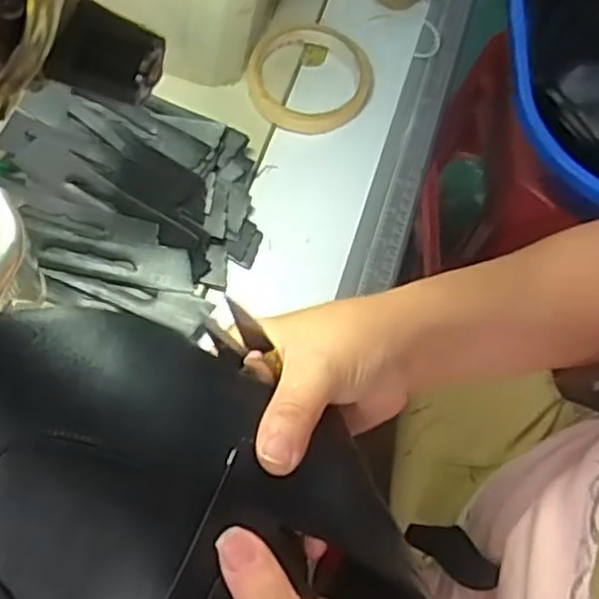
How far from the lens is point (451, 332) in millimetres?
354

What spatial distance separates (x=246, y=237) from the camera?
1.550 feet

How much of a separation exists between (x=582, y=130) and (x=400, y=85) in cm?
21.1

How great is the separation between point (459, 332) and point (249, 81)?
261mm

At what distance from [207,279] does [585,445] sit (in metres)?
0.25

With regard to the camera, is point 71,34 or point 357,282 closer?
point 71,34

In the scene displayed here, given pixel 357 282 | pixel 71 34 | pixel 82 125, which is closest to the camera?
pixel 71 34

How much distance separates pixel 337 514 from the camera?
300 millimetres

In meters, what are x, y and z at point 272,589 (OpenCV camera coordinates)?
(-0.011, 0.099, 0.263)

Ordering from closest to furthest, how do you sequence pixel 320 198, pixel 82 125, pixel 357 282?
pixel 82 125
pixel 357 282
pixel 320 198

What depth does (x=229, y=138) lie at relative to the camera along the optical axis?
0.47 metres

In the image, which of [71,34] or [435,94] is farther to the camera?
[435,94]

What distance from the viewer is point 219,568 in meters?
0.27

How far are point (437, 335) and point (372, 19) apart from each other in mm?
305

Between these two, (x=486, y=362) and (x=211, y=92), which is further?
(x=211, y=92)

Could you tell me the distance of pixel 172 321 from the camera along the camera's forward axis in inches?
17.33

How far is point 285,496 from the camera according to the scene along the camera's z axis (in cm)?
29.2

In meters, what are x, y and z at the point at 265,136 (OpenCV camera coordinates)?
(-0.025, -0.118, 0.503)

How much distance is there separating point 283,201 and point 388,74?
12.3cm

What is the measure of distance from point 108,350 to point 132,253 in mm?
167

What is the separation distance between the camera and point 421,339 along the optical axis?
0.34 m

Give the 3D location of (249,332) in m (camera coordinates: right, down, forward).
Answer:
(-0.023, 0.013, 0.318)

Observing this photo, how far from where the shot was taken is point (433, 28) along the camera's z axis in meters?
0.55
